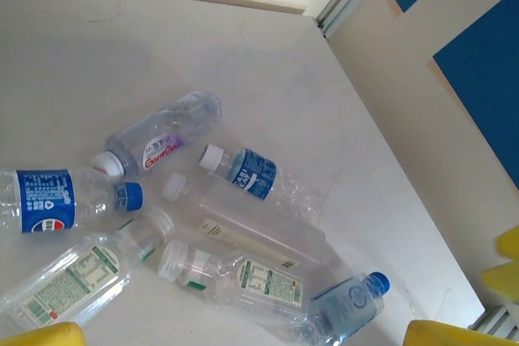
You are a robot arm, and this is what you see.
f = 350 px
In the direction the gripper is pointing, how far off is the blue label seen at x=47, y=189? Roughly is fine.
Approximately 20 centimetres
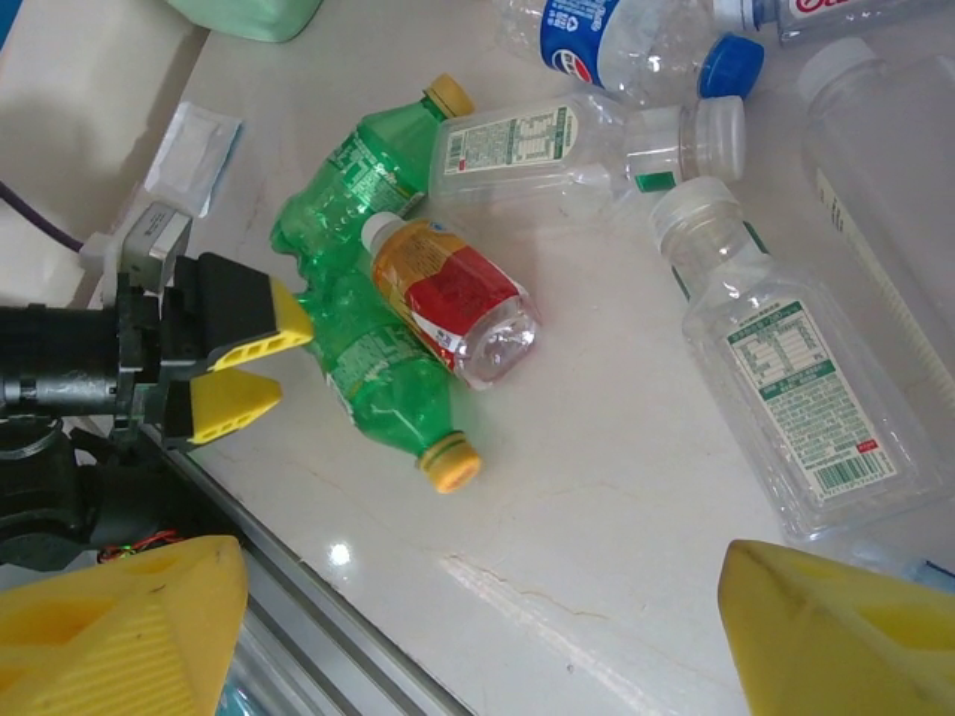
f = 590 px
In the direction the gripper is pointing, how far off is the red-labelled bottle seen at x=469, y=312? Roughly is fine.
Approximately 20 centimetres
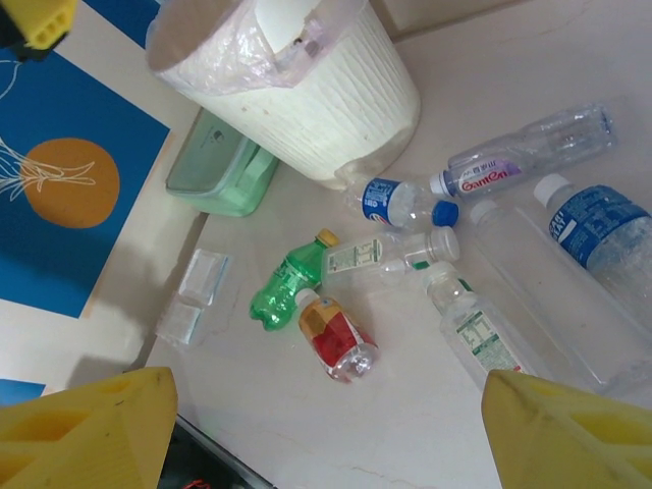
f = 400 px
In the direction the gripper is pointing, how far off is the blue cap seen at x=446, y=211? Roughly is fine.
Approximately 35 centimetres
